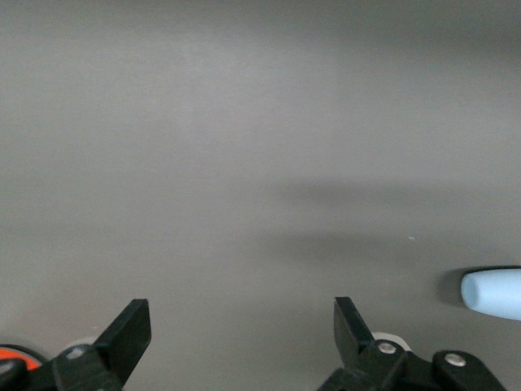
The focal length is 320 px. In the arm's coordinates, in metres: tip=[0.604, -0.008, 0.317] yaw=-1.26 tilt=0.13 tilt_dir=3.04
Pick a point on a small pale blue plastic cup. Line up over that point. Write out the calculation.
Small pale blue plastic cup: at (491, 292)
Where the gripper would land: (267, 195)
Error right in the picture ≈ 0.319 m
Error up in the picture ≈ -0.136 m
Picture right, in the arm's axes = (cos(yaw), sin(yaw)) = (cos(-1.26), sin(-1.26)) = (0.306, -0.952)
Picture up, in the arm's axes = (-sin(yaw), cos(yaw)) = (0.952, 0.306)
Move = error right × picture right + error up × picture up = 0.319 × (0.306, -0.952) + (-0.136) × (0.952, 0.306) = (-0.032, -0.345) m
Goal = tip + move = (0.604, -0.008) + (-0.032, -0.345) = (0.572, -0.353) m
Length of the move = √((-0.032)² + (-0.345)²) = 0.346 m
Lined up to begin with (within 0.02 m)? 0.346 ≥ 0.02, so no
